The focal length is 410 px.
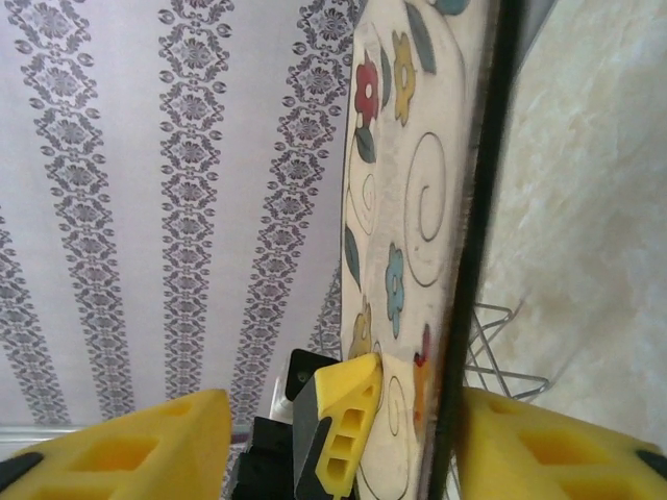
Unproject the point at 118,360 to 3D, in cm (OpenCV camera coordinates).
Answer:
(-41.5, 20.5, 78.4)

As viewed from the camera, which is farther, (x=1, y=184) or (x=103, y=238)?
(x=103, y=238)

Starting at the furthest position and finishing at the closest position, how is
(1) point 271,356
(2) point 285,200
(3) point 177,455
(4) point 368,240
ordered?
(1) point 271,356
(2) point 285,200
(4) point 368,240
(3) point 177,455

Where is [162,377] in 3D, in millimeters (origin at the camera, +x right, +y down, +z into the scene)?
(-353, 254, 839)

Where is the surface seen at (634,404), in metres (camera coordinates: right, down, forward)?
(0.208, 0.104, 0.281)

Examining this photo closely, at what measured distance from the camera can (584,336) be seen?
0.326 m

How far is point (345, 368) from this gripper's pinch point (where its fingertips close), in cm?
11.0

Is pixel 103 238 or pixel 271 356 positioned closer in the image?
pixel 103 238

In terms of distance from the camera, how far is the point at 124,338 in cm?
73.7

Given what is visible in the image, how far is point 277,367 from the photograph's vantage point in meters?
0.854

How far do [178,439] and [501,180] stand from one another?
0.449m

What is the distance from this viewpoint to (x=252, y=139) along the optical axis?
0.503 m

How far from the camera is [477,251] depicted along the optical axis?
0.075 m

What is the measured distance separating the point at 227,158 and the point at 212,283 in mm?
235

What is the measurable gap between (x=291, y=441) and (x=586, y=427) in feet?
0.624

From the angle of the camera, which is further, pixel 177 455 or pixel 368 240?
pixel 368 240

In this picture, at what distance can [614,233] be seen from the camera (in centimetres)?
31.0

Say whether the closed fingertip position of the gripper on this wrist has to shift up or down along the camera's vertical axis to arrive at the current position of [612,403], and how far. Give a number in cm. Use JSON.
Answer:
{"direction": "down", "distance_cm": 7.4}

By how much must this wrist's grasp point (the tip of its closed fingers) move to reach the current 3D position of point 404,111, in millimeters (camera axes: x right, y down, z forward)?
(24, -84, 47)

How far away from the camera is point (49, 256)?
59.2cm

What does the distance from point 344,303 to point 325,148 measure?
286 millimetres

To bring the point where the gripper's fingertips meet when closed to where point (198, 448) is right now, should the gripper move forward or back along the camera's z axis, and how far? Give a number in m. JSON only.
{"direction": "back", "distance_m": 0.021}

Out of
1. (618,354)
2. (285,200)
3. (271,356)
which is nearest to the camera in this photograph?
(618,354)

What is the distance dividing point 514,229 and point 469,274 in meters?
0.381

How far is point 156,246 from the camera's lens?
1.976 feet

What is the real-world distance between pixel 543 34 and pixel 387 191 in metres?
0.356

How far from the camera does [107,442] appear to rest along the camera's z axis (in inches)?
2.66
